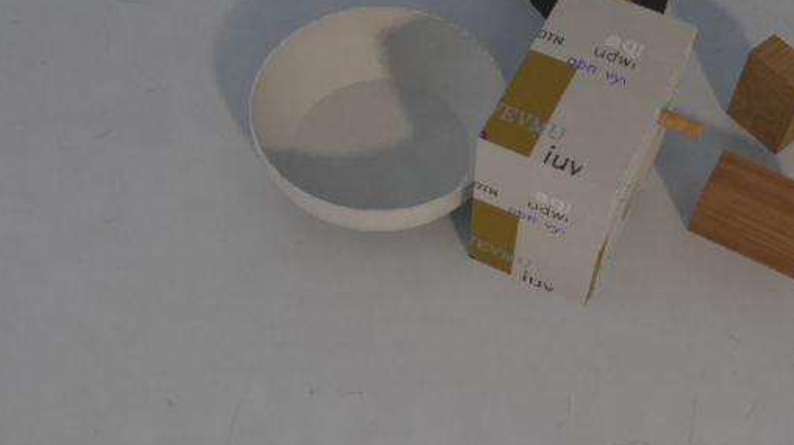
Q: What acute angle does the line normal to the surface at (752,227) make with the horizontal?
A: roughly 0°
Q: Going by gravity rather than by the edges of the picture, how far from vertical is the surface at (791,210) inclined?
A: roughly 90°
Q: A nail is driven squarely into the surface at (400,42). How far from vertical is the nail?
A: roughly 65°
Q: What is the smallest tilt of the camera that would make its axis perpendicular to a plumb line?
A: roughly 58°
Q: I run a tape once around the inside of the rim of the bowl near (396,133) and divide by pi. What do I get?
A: roughly 12.8 centimetres
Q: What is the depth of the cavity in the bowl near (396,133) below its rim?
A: roughly 3.8 centimetres
